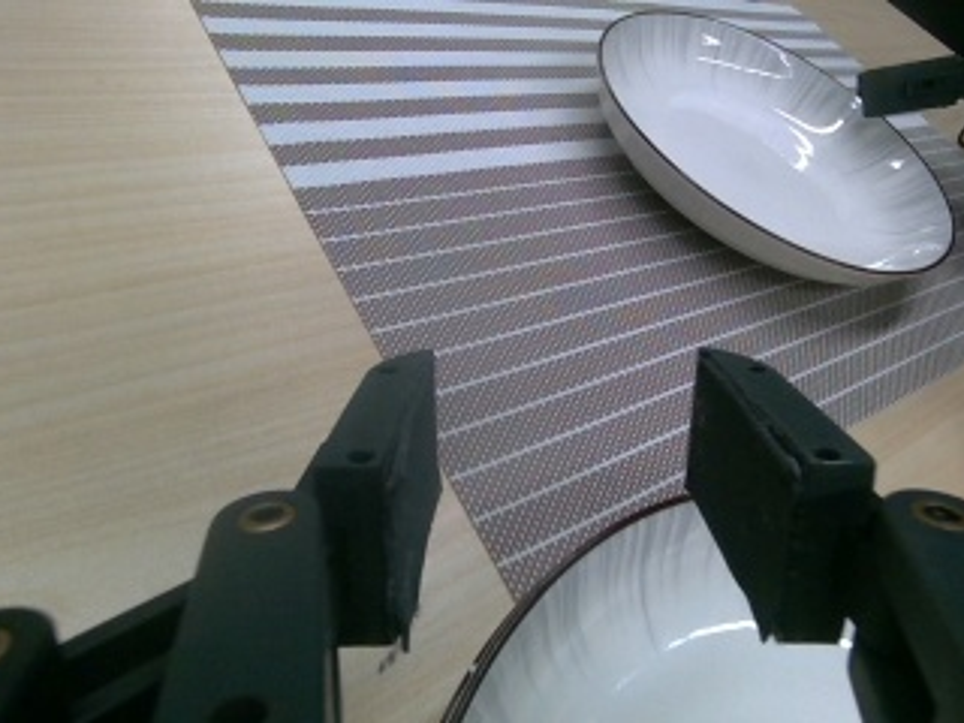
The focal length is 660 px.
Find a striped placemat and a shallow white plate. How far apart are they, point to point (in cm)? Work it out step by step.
Striped placemat: at (519, 263), depth ≈ 23.3 cm
Shallow white plate: at (793, 176), depth ≈ 33.2 cm
Offset in the image plane ≈ 15.4 cm
Depth offset = 33.2 − 23.3 = 9.9 cm
Distance = √(offset in the image plane² + depth offset²) = √(15.4² + 9.9²) = 18.3 cm
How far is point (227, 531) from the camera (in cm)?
6.6
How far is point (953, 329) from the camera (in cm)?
30.4
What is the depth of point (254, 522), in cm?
6.7
